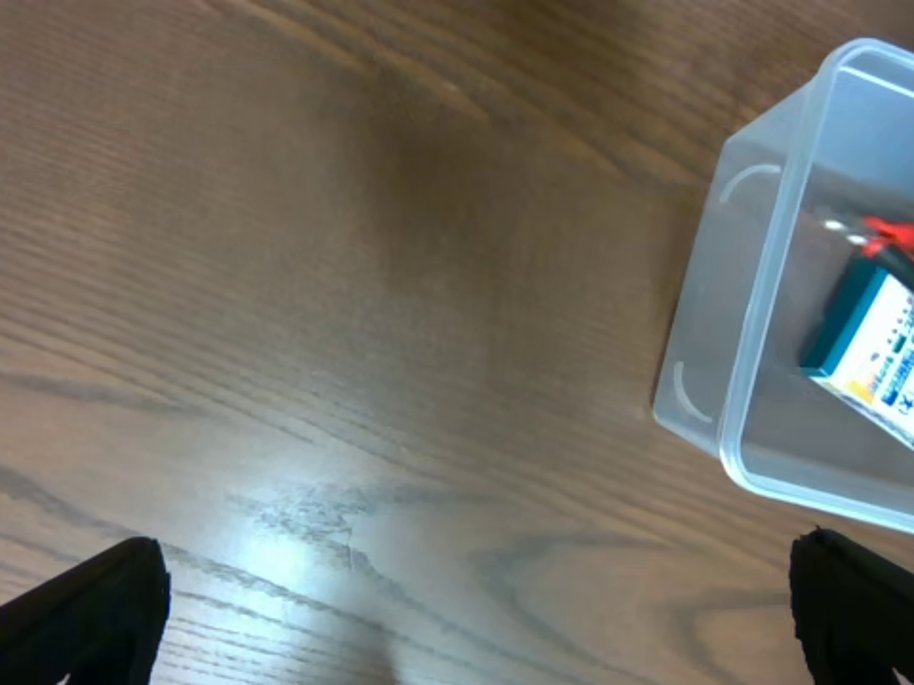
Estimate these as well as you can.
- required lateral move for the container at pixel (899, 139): right
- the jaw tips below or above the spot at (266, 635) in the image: above
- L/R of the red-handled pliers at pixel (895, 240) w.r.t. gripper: right
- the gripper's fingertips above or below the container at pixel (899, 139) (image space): below
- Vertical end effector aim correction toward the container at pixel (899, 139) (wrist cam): up
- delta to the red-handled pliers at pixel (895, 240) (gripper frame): 0.226 m right, 0.029 m down, 0.271 m forward
